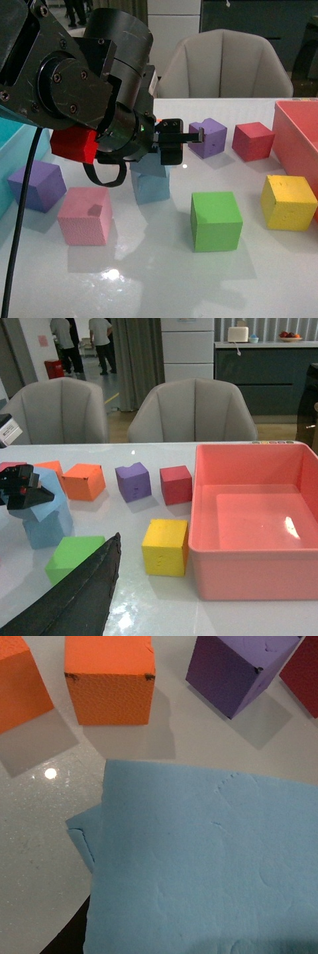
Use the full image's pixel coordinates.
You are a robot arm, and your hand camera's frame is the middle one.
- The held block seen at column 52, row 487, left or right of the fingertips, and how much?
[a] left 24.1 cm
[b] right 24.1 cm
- [a]
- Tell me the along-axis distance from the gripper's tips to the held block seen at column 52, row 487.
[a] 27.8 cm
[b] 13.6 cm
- [a]
